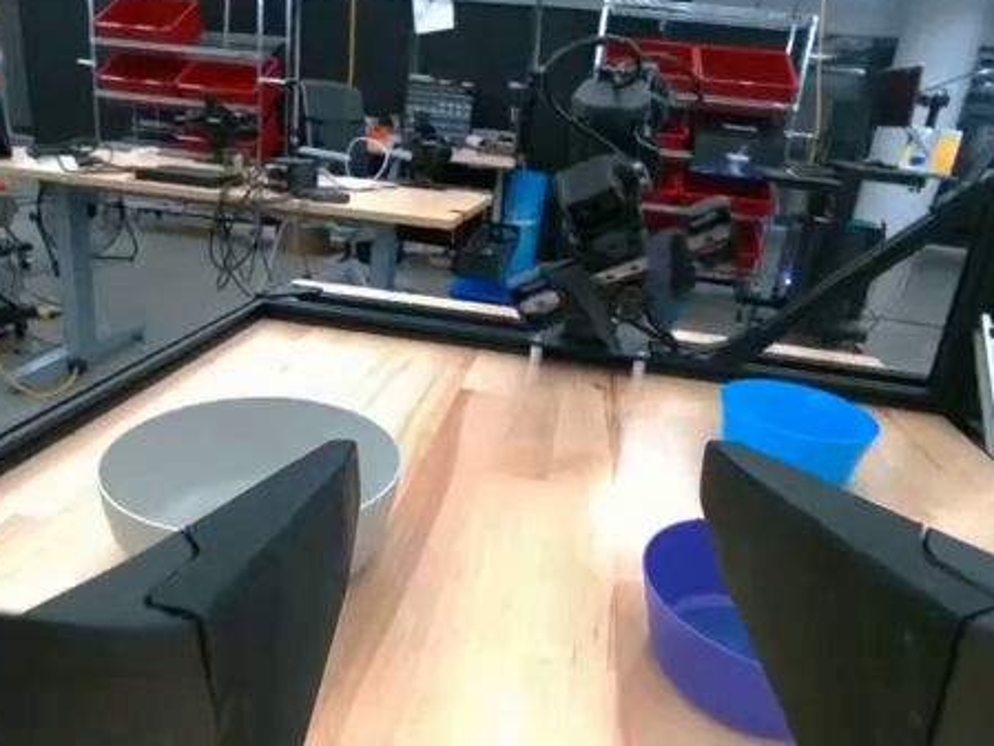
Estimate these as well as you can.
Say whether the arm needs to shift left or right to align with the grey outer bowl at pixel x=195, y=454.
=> Left, that's it.
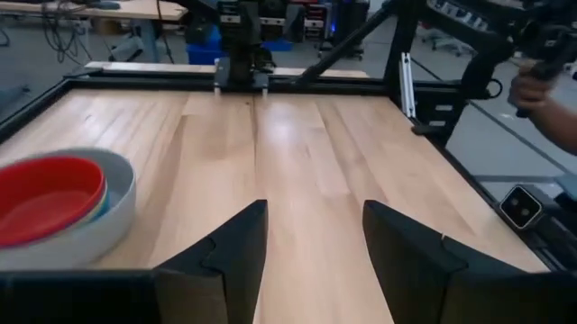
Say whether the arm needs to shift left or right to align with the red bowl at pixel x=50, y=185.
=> Left, that's it.
